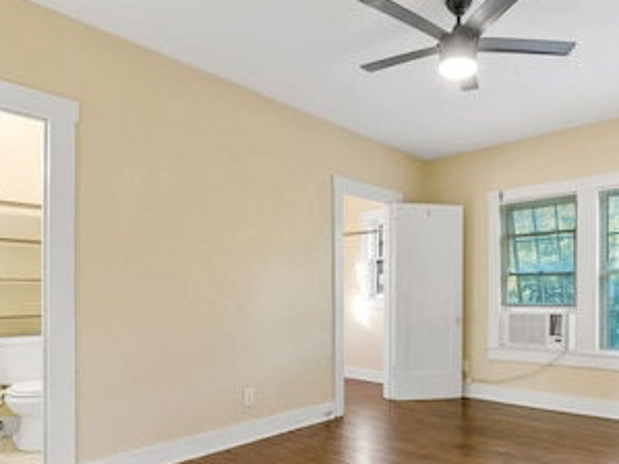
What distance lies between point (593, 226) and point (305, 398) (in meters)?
2.99

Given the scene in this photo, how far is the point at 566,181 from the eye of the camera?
4548 millimetres

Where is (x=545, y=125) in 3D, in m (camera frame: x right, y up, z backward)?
(2.21, 0.97, -4.55)

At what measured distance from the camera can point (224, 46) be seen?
11.7 feet

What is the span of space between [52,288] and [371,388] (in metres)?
3.89

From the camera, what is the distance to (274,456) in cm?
346

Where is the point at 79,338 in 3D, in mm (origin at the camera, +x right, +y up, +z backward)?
(-1275, -643, -3171)

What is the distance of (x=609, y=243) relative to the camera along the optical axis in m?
4.26

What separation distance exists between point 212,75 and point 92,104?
2.95 ft

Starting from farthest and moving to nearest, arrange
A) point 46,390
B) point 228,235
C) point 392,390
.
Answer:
point 392,390, point 228,235, point 46,390

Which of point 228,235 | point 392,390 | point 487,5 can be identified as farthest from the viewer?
point 392,390

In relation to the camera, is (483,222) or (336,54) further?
(483,222)

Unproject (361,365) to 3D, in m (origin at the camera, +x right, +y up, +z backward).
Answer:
(0.75, -1.84, -6.75)

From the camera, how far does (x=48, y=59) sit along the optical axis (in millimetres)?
3297

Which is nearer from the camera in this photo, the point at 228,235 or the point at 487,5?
the point at 487,5

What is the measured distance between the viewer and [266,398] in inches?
158

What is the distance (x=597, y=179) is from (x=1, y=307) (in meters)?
5.14

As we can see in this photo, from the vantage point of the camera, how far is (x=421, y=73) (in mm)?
3680

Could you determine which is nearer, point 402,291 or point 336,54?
point 336,54

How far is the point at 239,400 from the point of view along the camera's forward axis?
12.6ft

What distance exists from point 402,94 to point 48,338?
290 centimetres

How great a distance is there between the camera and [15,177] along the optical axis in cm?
472

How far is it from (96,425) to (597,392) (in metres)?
3.94
